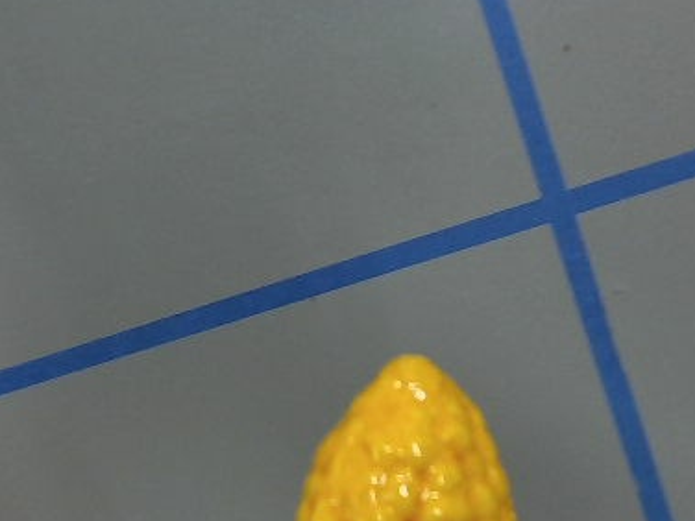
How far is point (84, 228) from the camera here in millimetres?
345

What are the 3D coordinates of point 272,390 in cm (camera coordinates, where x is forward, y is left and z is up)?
(34.6, 3.0, -5.3)

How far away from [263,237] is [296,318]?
0.116 feet

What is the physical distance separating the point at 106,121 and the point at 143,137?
0.65 inches

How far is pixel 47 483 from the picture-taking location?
1.167 feet

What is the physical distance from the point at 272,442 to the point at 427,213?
0.11 meters

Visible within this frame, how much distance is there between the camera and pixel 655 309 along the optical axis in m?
0.33

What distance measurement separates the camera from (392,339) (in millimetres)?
341

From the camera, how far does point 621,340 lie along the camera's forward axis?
1.100ft

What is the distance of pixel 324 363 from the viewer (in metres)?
0.34

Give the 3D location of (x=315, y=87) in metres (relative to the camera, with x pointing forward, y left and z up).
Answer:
(0.334, 0.013, 0.068)

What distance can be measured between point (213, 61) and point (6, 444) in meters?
0.18

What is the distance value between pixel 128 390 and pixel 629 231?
8.25 inches

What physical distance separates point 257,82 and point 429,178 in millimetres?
78

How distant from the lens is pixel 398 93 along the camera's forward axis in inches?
13.07

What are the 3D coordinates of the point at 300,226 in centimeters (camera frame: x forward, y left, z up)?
(33.9, 1.9, 1.4)

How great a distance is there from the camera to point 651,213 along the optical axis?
0.33 meters

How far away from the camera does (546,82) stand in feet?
1.08
